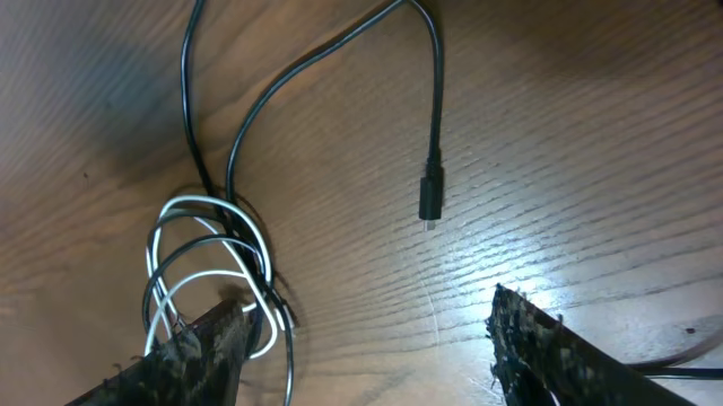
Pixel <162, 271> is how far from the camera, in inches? 11.4
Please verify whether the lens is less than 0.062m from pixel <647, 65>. No.
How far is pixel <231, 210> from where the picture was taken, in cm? 24.5
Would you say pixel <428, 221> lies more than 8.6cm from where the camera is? Yes.
